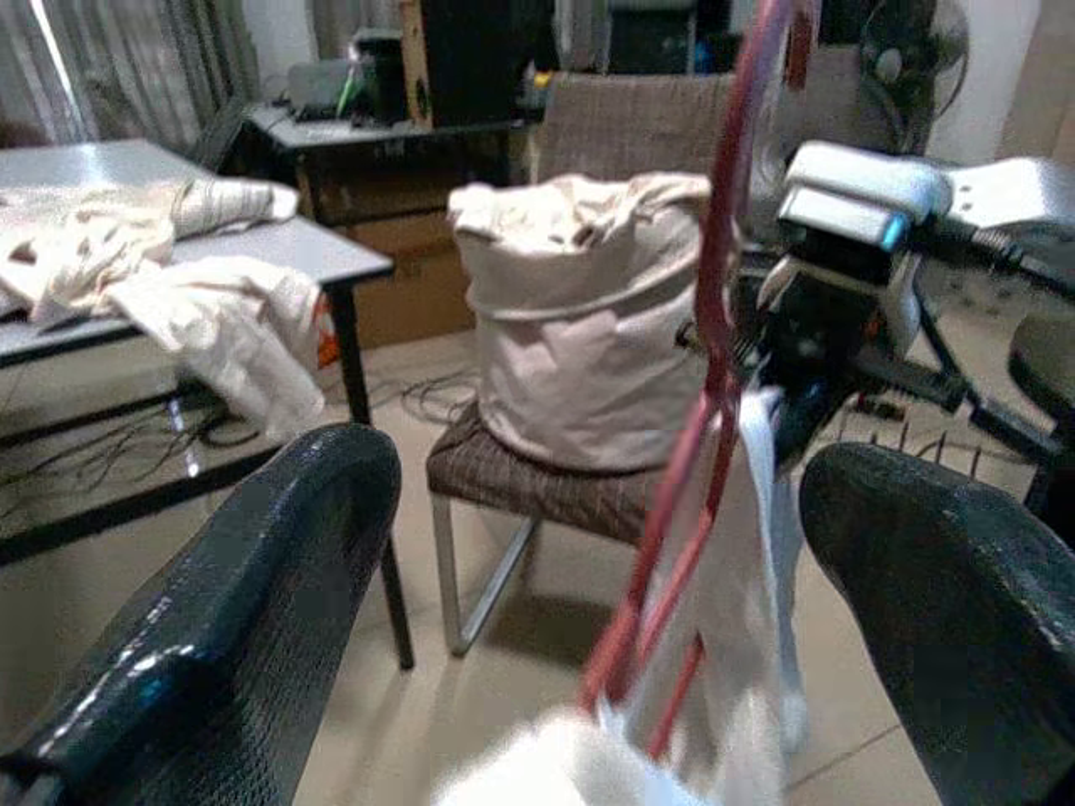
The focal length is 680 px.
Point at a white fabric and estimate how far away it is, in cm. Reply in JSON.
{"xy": [580, 264], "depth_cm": 84.4}
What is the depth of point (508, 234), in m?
0.880
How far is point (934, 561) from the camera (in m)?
0.073
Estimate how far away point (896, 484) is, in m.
0.083
